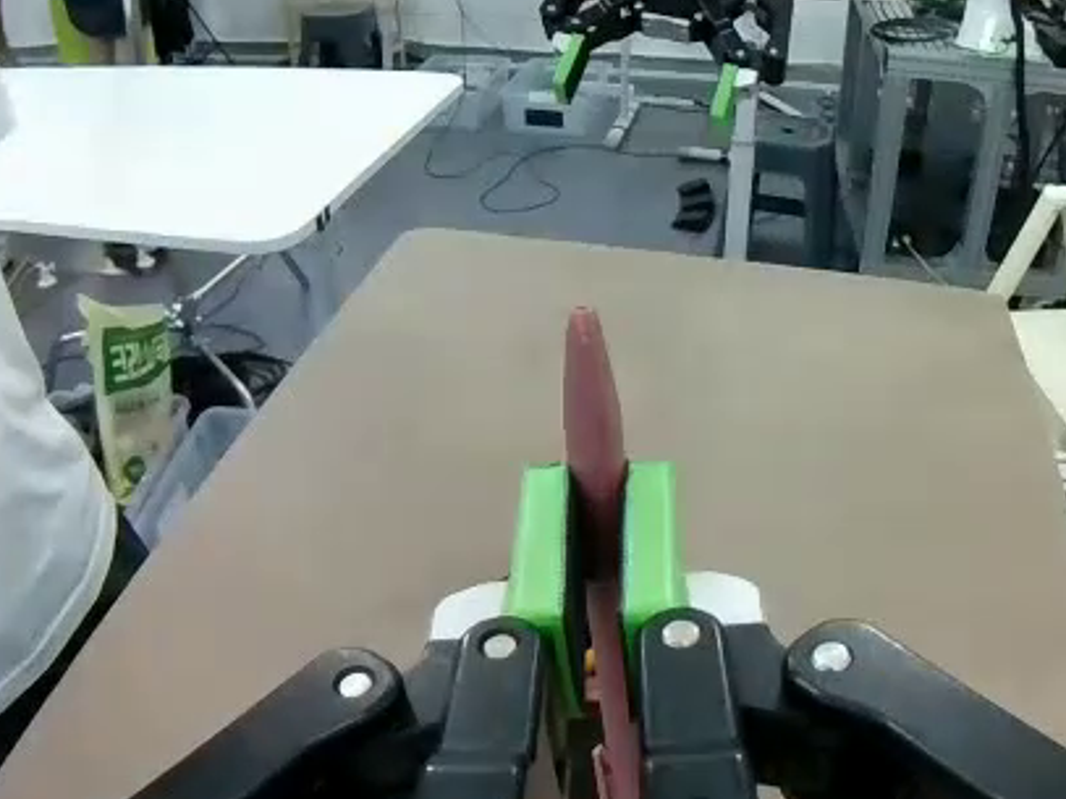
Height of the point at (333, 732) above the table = 34.6 centimetres.
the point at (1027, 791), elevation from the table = 35.6 centimetres.
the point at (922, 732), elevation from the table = 35.3 centimetres.
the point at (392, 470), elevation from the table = 0.0 centimetres.
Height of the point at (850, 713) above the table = 35.0 centimetres.
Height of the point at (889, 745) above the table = 35.0 centimetres.
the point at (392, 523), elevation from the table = 0.0 centimetres.
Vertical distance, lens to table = 43.6 centimetres.
